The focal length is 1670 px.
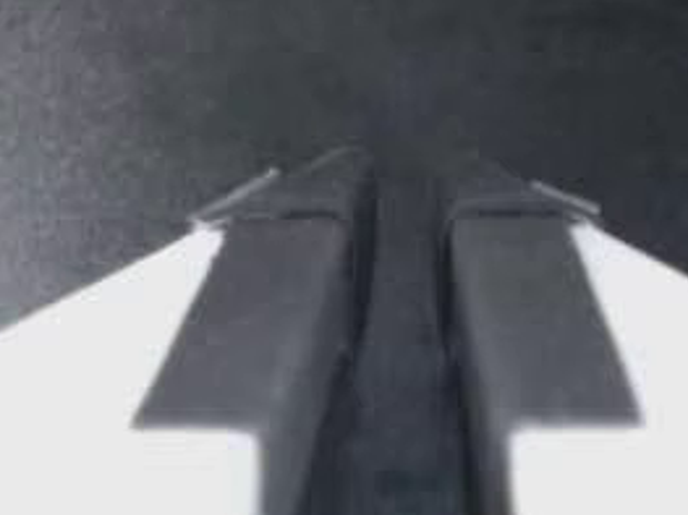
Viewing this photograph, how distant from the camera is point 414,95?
0.296 meters

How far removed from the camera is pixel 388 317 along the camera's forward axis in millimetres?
288

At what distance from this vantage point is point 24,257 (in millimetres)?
298

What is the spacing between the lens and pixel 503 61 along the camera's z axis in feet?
0.967

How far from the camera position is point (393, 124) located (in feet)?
0.968

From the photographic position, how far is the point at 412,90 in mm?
296

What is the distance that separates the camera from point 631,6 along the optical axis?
29.4 cm

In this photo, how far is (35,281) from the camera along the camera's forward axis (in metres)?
0.297

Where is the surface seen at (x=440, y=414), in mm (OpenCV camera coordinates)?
(16, 27, 284)

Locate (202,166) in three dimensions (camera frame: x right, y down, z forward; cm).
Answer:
(-2.5, -1.6, 29.8)

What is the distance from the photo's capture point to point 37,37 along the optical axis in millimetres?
307
